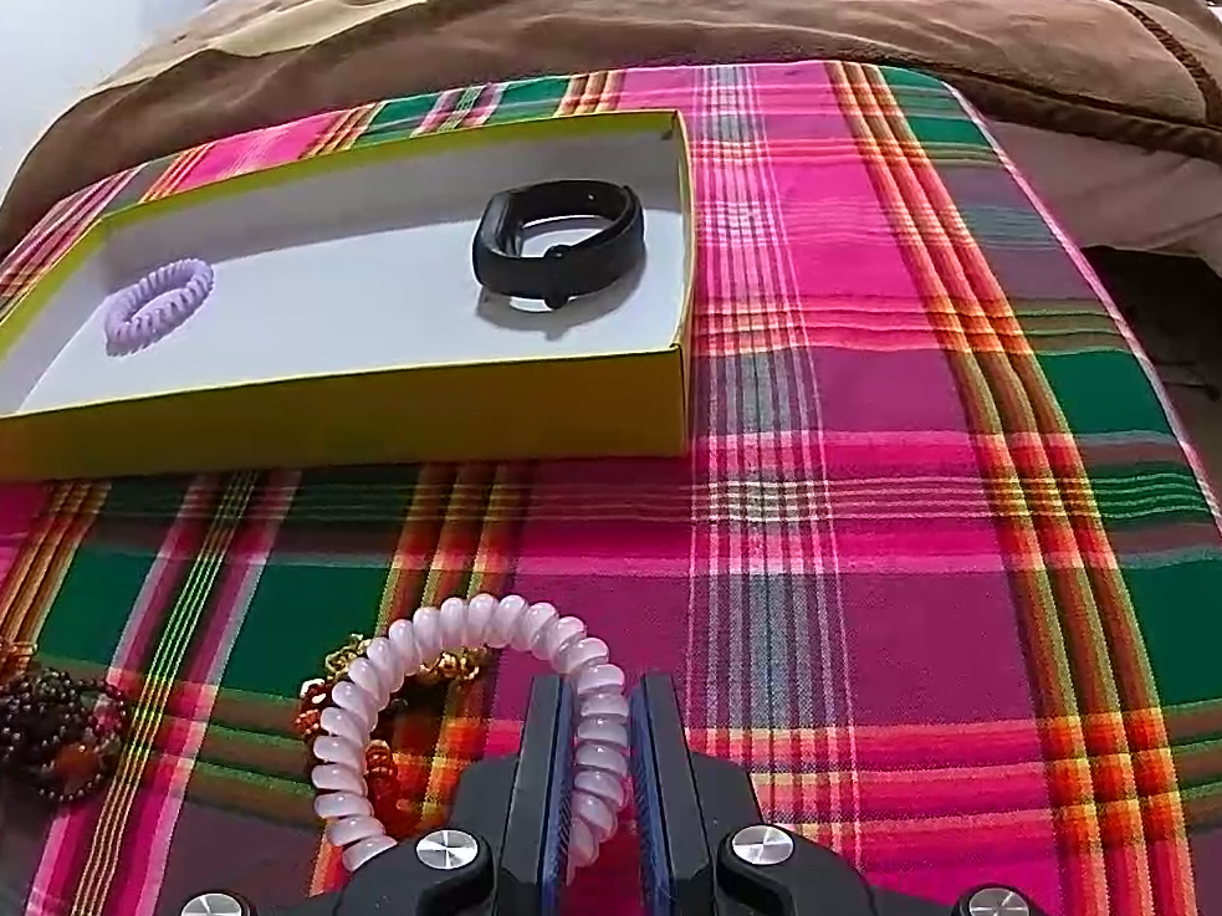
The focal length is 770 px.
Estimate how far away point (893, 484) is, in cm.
17.4
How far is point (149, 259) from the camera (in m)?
0.311
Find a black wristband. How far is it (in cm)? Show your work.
Position in the image: (602, 259)
Endpoints: (474, 244), (643, 244)
Apparent size = 643 - 474 = 169 px
Real size ~ 5.3 cm
Distance from the camera = focal length * real size / apparent size = 770 * 5.3 / 169 = 24.1 cm
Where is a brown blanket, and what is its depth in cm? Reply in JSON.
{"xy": [1037, 18], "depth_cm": 60.1}
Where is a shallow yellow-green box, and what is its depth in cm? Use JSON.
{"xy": [347, 337], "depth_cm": 24.0}
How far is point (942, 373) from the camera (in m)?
0.195
